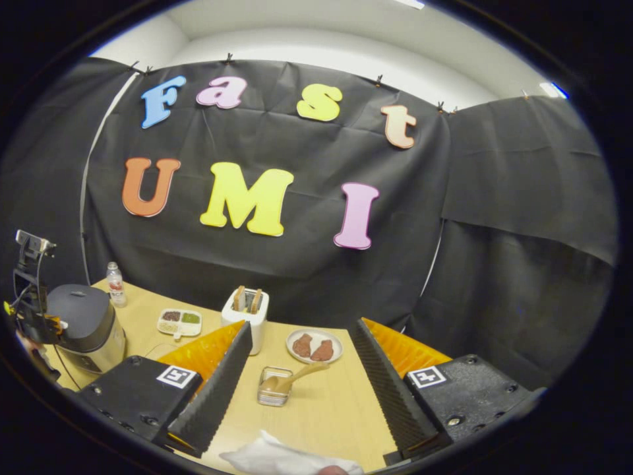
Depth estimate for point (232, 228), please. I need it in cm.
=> 82.0 cm
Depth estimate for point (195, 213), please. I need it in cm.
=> 77.9 cm
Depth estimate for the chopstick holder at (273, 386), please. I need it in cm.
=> 36.0 cm
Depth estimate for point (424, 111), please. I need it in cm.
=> 88.5 cm
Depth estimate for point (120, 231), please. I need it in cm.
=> 67.8 cm
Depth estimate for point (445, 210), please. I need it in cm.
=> 90.7 cm
